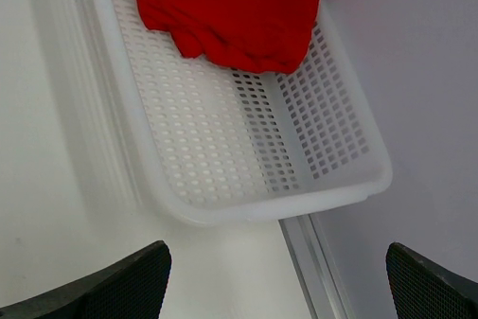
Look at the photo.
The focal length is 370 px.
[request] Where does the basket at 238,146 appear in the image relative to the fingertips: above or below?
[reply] above
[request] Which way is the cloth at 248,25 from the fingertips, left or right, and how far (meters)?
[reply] left 0.038
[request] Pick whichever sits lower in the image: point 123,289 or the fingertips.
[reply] point 123,289
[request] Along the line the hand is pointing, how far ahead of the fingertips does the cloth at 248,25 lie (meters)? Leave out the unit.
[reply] 0.344
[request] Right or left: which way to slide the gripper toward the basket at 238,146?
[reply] left
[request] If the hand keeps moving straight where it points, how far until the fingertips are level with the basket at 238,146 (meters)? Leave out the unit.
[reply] 0.236
